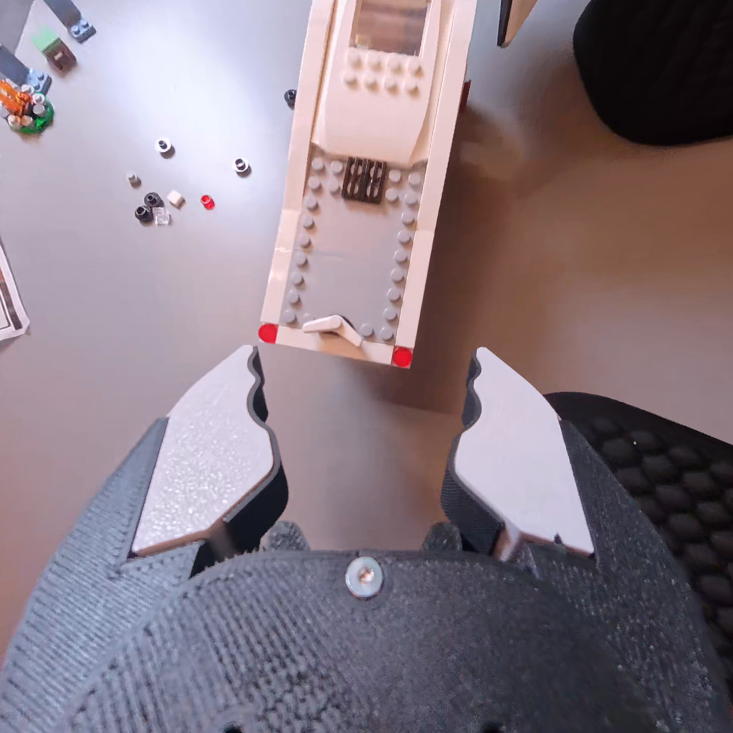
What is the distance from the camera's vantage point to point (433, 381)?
0.636ft

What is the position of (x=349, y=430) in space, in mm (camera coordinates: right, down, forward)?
(-11, 40, 190)

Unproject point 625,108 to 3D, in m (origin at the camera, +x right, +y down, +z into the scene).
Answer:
(0.172, -0.171, 0.204)

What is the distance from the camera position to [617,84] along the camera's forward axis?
204 mm

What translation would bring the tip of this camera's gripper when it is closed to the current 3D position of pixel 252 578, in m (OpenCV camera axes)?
(-0.018, 0.043, -0.095)

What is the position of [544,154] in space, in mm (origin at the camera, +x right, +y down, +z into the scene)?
(124, -147, 214)

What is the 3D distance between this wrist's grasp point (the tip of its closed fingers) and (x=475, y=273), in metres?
0.11

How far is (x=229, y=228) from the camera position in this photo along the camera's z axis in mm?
210

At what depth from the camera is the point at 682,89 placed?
7.79 inches

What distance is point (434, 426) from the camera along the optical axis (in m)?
0.19

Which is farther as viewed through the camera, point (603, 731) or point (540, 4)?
point (540, 4)

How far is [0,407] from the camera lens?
194mm

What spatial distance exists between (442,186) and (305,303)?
0.238ft

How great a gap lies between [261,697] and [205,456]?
4.9 cm

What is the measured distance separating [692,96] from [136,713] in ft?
1.17

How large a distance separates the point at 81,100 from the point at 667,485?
17.85 inches

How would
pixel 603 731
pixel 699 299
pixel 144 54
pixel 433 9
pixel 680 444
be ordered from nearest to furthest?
1. pixel 603 731
2. pixel 433 9
3. pixel 680 444
4. pixel 699 299
5. pixel 144 54

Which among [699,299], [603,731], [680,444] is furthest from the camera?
[699,299]

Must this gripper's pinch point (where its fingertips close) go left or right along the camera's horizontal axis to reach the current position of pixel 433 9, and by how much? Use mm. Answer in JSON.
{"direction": "right", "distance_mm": 26}

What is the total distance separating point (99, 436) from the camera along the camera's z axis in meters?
0.19

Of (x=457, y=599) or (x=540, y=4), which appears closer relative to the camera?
(x=457, y=599)

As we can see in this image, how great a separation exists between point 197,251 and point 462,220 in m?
0.18

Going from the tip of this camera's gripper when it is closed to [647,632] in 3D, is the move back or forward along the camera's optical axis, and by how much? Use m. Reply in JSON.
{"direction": "back", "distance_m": 0.097}

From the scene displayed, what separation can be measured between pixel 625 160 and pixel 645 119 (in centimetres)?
2.3

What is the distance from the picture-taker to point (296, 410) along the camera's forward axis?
0.632 ft

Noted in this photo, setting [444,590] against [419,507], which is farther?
[419,507]

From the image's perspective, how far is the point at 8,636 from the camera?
6.89 inches
